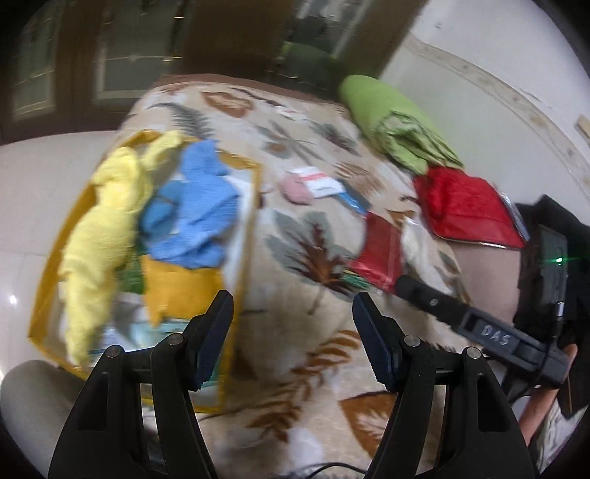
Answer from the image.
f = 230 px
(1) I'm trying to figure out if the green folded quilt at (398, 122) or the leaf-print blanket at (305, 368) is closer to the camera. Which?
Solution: The leaf-print blanket
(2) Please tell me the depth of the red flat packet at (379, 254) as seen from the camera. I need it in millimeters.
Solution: 312mm
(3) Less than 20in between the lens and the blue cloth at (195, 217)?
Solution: Yep
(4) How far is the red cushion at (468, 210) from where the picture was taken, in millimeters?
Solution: 412mm
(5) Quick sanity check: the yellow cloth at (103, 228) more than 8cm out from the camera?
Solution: Yep
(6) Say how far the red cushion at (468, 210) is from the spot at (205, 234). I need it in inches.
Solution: 21.4in
